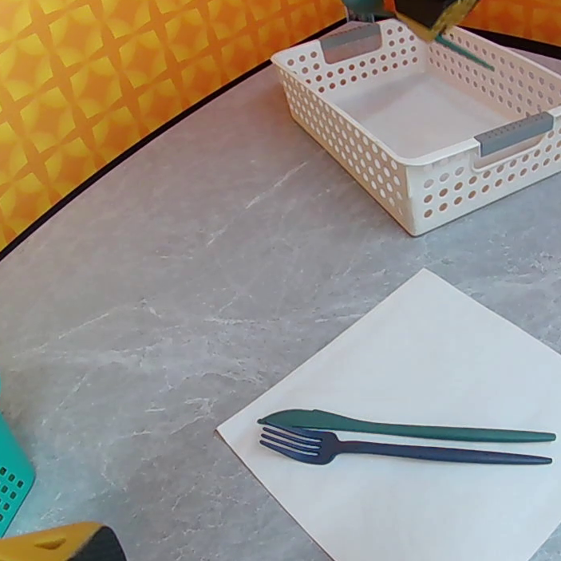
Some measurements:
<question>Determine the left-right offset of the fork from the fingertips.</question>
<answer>1.2 centimetres left</answer>
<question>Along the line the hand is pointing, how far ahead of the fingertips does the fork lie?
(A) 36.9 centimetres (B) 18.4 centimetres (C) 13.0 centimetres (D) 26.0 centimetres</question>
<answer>B</answer>
